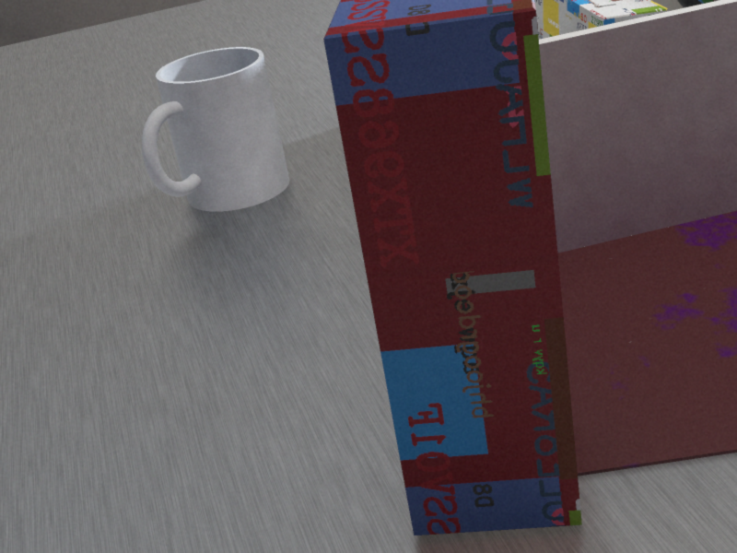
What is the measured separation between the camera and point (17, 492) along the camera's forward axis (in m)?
0.494

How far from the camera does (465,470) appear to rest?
40.6 cm

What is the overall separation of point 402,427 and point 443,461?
0.021 meters

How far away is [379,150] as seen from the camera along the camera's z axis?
1.144 feet

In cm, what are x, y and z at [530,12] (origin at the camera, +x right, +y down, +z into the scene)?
(4.8, -7.8, 32.4)

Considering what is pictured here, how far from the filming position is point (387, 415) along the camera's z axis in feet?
1.645

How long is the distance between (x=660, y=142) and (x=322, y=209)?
22.9 cm

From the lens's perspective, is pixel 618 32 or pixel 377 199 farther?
pixel 618 32

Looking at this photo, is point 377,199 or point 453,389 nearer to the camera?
point 377,199

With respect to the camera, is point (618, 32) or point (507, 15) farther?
point (618, 32)

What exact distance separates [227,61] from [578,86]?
0.291m

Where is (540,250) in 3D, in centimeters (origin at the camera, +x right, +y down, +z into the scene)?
(5.7, -0.9, 36.0)

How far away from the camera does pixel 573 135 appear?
58.2cm

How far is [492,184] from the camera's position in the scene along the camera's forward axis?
1.151 feet

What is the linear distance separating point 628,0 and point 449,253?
0.363 metres

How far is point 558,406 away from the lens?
0.389 meters

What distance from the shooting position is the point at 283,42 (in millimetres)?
1106
